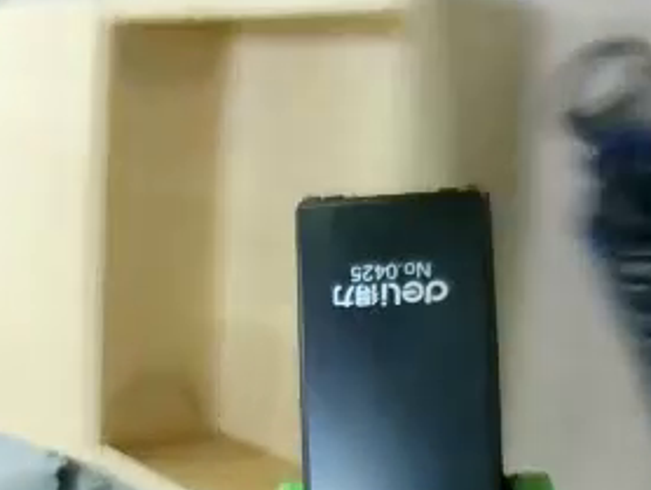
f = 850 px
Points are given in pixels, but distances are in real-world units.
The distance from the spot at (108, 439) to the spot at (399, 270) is 35 cm.
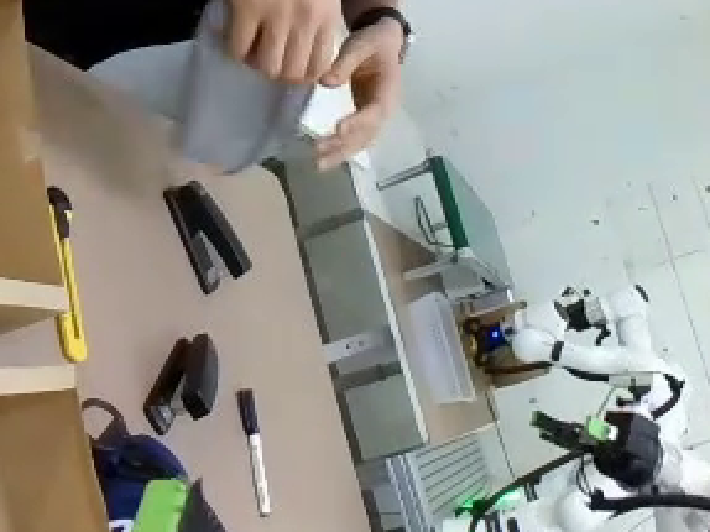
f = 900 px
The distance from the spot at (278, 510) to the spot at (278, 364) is 20 cm.
